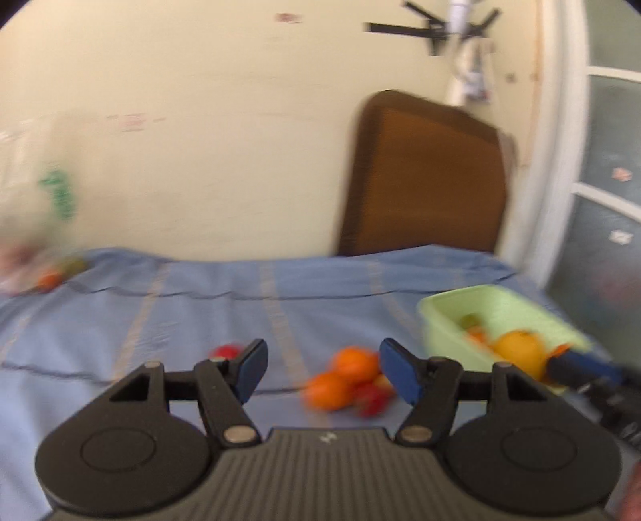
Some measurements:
pixel (523, 125) to pixel (183, 178) depth separation: 12 cm
pixel (220, 162) / pixel (523, 125) distance: 62 cm
pixel (410, 324) depth estimate: 35 cm
farther object (pixel (323, 285) | pixel (91, 313)): Pixel (323, 285)
camera depth of pixel (401, 365): 11 cm
